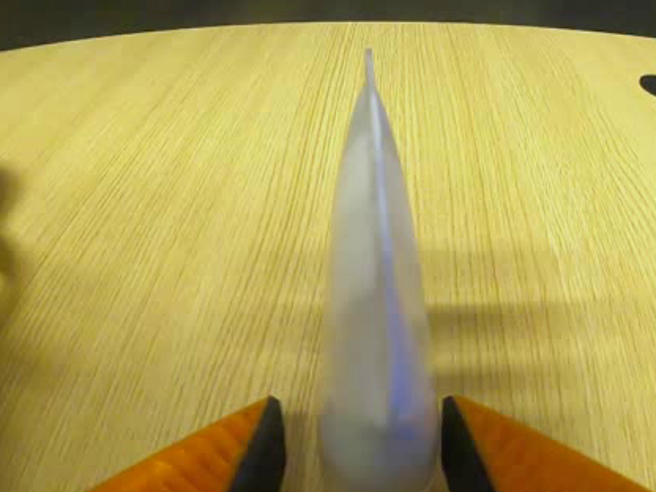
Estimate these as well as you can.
Find the distance between the surface at <439, 52> and the camera. Tell me briefly.
Answer:
It's 432 mm away.
Could you estimate how far the surface at <349, 489> is from the camera? Tell me briefly.
Answer:
Its depth is about 136 mm.
What's the spatial distance between the surface at <101, 412> and the surface at <349, 489>? Tell me briefly.
Answer:
~133 mm
What's the z-distance of the surface at <611, 208> from the camera? Tell me briefly.
Answer:
Close to 273 mm.
Report the depth value at the surface at <287, 409>. Tell me briefly.
Answer:
208 mm from the camera.
What's the camera's distance to the surface at <279, 78>? Tell me briefly.
Answer:
Estimated at 420 mm.
What's the depth to the surface at <101, 412>? Tell me briefly.
Answer:
209 mm or so.
Tell me the distance between the surface at <279, 78> and the surface at <287, 409>. Tell me briefly.
Answer:
Close to 326 mm.
